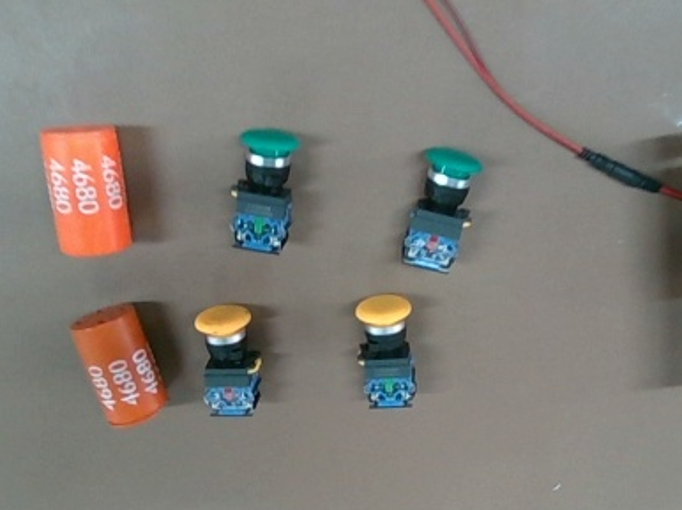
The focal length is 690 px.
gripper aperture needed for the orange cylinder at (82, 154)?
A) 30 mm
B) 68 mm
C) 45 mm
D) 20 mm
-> C) 45 mm
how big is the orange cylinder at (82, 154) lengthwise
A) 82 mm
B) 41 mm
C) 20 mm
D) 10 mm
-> A) 82 mm
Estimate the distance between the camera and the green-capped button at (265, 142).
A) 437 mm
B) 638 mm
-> A) 437 mm
